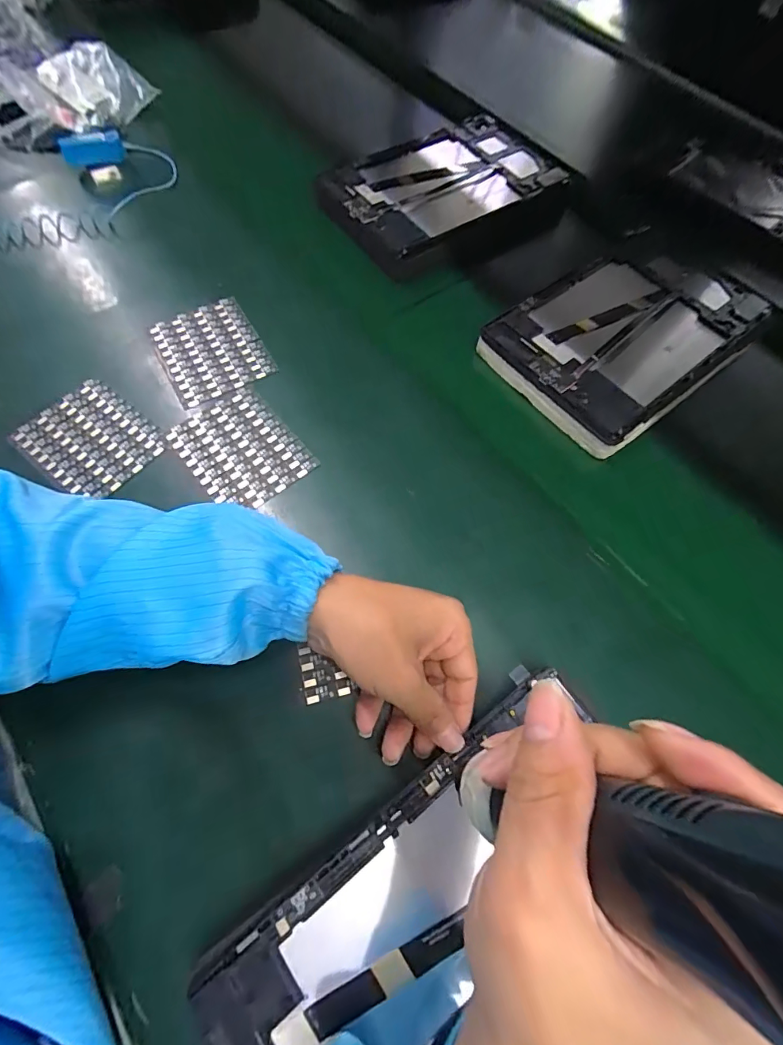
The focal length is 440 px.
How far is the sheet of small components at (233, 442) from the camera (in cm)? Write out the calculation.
Endpoints: (204, 406), (276, 495)
Physical span ≈ 9.0 cm
Span in pixels = sqrt((276 - 204)^2 + (495 - 406)^2) = 114 px
Distance = focal length * physical span / span in pixels = 440 * 9.0 / 114 = 34.7 cm
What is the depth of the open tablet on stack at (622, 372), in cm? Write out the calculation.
Endpoints: (553, 424), (734, 279)
Physical span ≈ 21.4 cm
Span in pixels = sqrt((734 - 553)^2 + (424 - 279)^2) = 232 px
Distance = focal length * physical span / span in pixels = 440 * 21.4 / 232 = 40.6 cm
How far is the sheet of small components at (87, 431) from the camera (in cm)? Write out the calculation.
Endpoints: (45, 477), (130, 405)
Physical span ≈ 8.7 cm
Span in pixels = sqrt((130 - 45)^2 + (477 - 405)^2) = 111 px
Distance = focal length * physical span / span in pixels = 440 * 8.7 / 111 = 34.5 cm
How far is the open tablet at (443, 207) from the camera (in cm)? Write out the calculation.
Endpoints: (348, 234), (552, 159)
Physical span ≈ 23.5 cm
Span in pixels = sqrt((552 - 348)^2 + (234 - 159)^2) = 217 px
Distance = focal length * physical span / span in pixels = 440 * 23.5 / 217 = 47.6 cm
